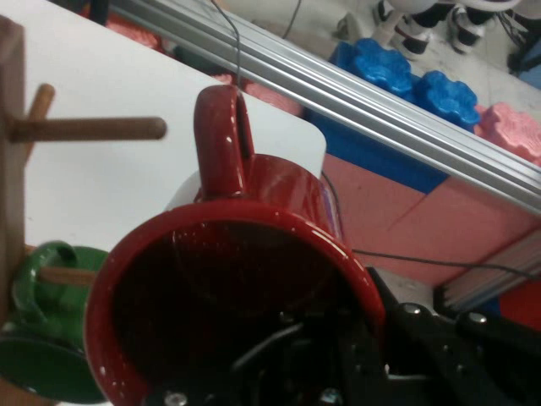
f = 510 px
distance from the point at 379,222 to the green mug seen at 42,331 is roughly 1.01 m
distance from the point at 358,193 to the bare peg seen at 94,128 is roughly 0.99 m
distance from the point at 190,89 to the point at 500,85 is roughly 1.91 m
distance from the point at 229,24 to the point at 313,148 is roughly 0.30 m
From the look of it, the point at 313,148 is 0.68 m from the camera.
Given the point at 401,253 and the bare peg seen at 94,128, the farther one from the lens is the point at 401,253.
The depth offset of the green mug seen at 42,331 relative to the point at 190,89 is -0.34 m.
